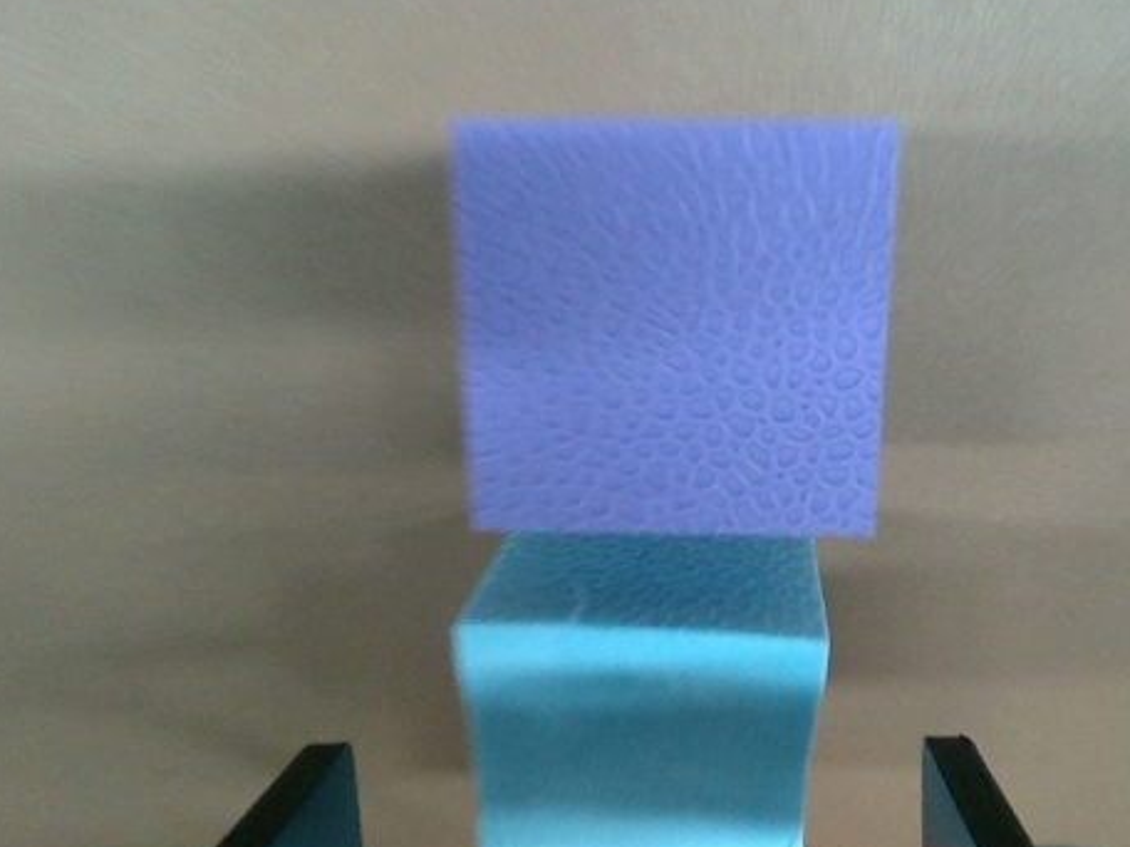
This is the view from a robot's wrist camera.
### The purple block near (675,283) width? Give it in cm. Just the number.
6.0

